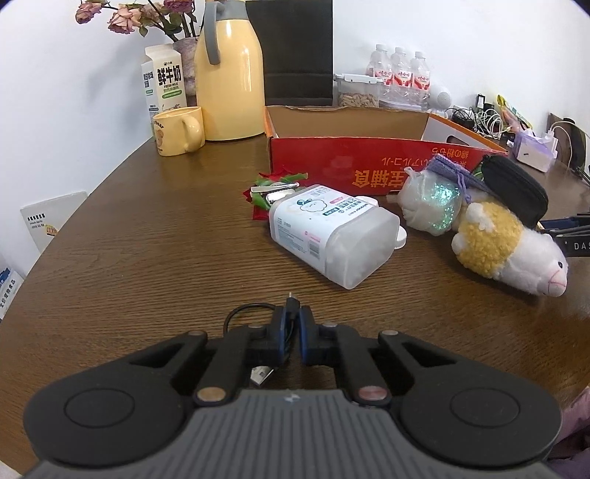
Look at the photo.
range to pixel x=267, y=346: 93 millimeters
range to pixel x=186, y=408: 53 millimeters
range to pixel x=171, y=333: 162 millimeters
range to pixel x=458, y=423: 42 millimeters
